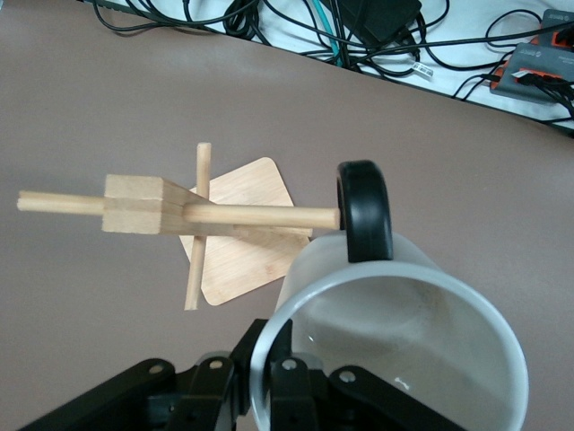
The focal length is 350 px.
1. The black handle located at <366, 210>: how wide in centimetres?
1.8 cm
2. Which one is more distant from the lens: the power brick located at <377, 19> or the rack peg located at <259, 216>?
the power brick
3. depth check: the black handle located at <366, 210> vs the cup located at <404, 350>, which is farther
the cup
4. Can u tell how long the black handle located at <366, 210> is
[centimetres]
4.0 cm
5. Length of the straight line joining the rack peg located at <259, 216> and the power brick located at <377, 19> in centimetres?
44.7 cm
